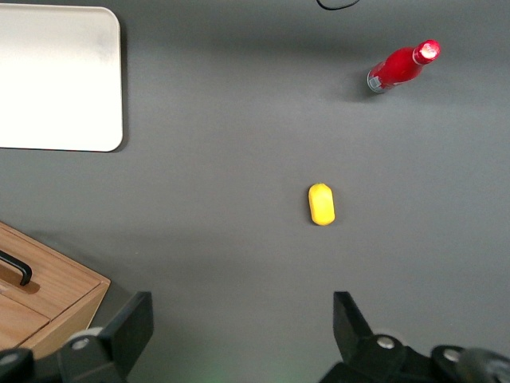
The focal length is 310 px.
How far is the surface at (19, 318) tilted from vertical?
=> Approx. 1 degree
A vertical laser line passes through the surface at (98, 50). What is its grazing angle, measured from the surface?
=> Approx. 89 degrees
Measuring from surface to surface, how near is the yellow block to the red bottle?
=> Approx. 0.19 m
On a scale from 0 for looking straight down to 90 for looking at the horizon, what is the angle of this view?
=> Approx. 9 degrees
